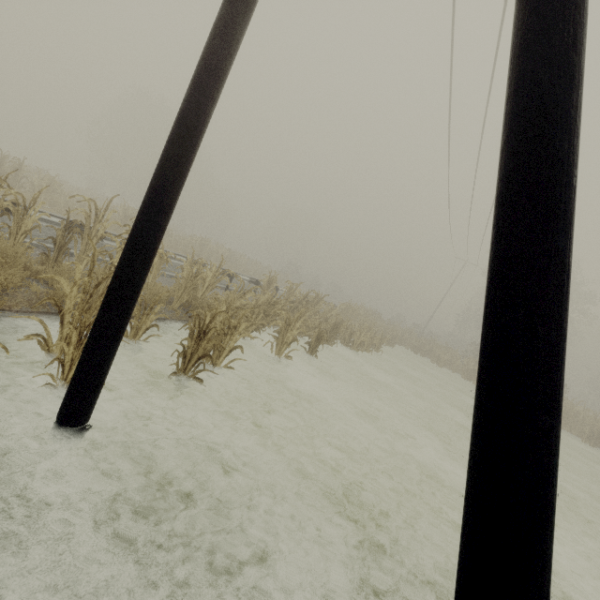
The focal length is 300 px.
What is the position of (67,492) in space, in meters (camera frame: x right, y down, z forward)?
(-2.15, 1.79, 2.79)

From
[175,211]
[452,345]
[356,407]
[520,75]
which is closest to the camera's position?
[520,75]

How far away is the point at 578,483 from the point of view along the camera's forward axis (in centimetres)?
1085

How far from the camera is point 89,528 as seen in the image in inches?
102

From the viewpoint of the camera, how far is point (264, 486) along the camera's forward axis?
13.1 feet

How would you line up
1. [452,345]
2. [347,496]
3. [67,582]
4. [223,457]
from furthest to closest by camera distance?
[452,345] > [347,496] > [223,457] > [67,582]

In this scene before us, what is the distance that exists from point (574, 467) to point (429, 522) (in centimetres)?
1316

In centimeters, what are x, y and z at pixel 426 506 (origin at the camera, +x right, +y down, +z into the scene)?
(221, 362, 525)

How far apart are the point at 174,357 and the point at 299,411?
3.03 m

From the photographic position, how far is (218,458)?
4.11m

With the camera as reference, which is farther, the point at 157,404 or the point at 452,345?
the point at 452,345

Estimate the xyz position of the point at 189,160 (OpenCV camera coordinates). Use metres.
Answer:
(-1.03, -1.30, 2.79)

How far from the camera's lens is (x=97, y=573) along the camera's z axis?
7.56 feet

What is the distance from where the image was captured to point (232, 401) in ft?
19.2

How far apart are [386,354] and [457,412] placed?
8869 mm

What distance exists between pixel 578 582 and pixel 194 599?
646 centimetres

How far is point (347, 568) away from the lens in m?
3.32

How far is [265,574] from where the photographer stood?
113 inches

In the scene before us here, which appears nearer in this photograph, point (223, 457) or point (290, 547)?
point (290, 547)

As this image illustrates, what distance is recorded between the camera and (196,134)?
8.98ft

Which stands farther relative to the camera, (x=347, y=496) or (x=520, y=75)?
(x=347, y=496)
